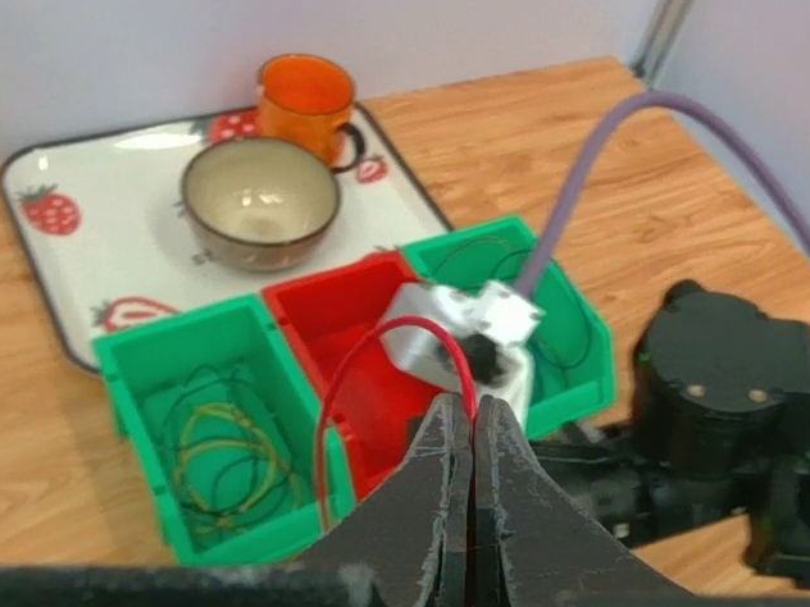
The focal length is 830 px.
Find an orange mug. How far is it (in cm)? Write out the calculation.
Location: (304, 86)
Edge pixels: (258, 113), (351, 113)
Size in the image = 351 - 258 = 93 px
Physical size ≈ 8.3 cm
Distance from the camera = focal length × physical size / size in the image = 830 × 8.3 / 93 = 74.1 cm
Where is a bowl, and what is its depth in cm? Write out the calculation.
Location: (258, 185)
Edge pixels: (183, 204), (340, 204)
Size in the image = 340 - 183 = 157 px
Physical size ≈ 12.8 cm
Distance from the camera = focal length × physical size / size in the image = 830 × 12.8 / 157 = 67.7 cm
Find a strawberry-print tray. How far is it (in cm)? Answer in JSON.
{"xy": [122, 265], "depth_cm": 69.3}
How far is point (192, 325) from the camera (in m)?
0.590
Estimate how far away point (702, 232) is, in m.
0.907
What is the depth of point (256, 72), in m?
0.804
